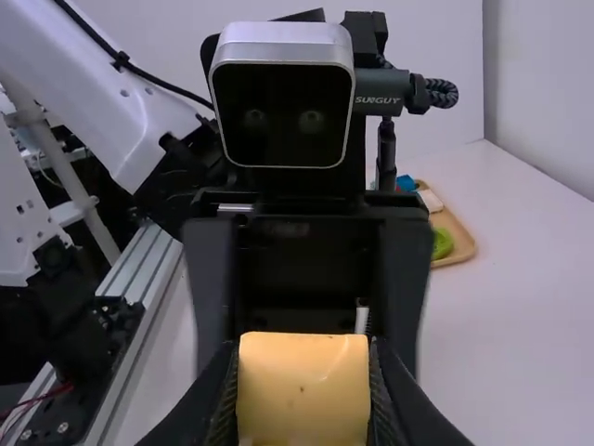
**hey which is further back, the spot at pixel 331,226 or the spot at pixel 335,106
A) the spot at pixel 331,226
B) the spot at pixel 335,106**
A

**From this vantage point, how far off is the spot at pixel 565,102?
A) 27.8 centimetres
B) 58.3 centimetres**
B

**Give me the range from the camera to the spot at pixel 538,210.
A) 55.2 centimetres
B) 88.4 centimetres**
A

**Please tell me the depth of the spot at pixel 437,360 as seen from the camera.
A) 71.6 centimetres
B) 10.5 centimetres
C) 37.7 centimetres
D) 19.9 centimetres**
C

